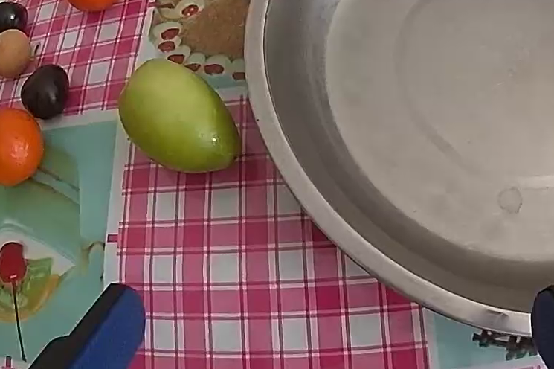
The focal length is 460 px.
- Looking at the gripper camera image, is the green apple-like fruit @ (170, 111) wider than 5 centimetres?
- No
- Can you tell me if the green apple-like fruit @ (170, 111) is right or left of the steel plate @ (496, 91) in this shot?
- Left
